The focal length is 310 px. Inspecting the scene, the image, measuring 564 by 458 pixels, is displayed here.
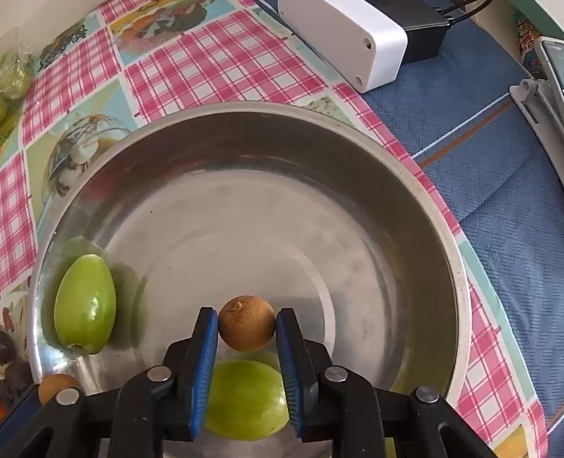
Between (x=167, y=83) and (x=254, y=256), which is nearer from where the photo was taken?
(x=254, y=256)

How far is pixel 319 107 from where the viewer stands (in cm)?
18.9

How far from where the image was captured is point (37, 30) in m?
0.245

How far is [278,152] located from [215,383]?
123 millimetres

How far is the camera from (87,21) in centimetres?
26.2

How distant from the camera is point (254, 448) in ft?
0.438

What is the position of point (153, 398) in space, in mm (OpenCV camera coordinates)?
(-31, 43, 63)

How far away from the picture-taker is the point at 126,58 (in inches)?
8.72

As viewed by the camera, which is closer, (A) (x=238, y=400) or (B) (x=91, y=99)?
(A) (x=238, y=400)

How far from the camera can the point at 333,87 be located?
19.3 centimetres

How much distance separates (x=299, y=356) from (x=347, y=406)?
0.94 inches

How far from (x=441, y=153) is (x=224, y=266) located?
15.3 cm

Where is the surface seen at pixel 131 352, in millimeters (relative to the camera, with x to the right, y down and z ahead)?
(-87, 74, 153)

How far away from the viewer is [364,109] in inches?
7.35

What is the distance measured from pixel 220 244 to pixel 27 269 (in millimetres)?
163

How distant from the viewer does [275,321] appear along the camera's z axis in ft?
0.388

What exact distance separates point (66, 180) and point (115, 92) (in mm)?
86

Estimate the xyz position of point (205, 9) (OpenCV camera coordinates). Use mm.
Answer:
(-65, -212, 230)

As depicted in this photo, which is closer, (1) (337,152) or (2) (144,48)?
(1) (337,152)

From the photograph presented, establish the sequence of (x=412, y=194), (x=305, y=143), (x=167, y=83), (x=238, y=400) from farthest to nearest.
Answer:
(x=167, y=83) → (x=305, y=143) → (x=412, y=194) → (x=238, y=400)

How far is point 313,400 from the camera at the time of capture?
0.070m

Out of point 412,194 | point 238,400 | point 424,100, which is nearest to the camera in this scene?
point 238,400

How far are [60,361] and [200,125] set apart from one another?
0.166 m
